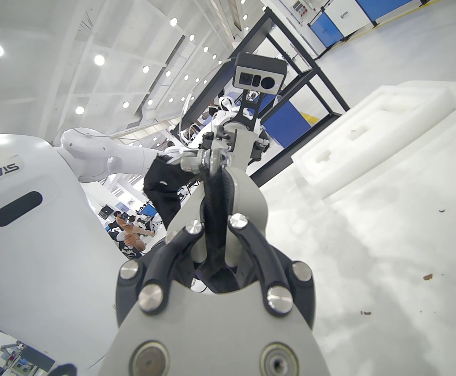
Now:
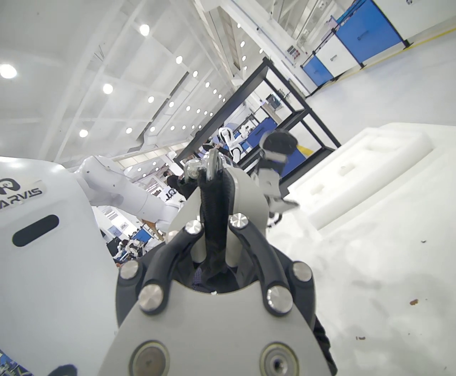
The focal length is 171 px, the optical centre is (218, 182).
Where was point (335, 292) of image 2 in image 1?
[339, 264]
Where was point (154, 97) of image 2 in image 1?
[149, 67]
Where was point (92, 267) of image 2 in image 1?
[85, 243]
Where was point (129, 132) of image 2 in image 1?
[126, 107]
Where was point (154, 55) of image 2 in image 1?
[145, 18]
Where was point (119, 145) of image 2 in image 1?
[118, 121]
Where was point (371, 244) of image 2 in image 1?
[382, 214]
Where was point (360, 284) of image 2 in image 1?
[367, 256]
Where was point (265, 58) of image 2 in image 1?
[267, 8]
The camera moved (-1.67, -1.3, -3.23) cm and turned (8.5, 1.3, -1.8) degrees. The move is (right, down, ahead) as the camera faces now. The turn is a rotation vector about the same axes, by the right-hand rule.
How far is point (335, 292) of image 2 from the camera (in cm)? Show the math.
In image 1: (339, 264)
Lens distortion: too large to triangulate
Depth by eye: about 26.8 cm
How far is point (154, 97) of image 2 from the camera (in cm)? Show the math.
In image 1: (149, 67)
Lens distortion: small
Without the rotation = (149, 67) rotated by (-8.5, -1.3, 1.8) degrees = (153, 98)
Disparity in x = 153 - 154 = -1 px, too small to triangulate
Depth by eye: about 531.7 cm
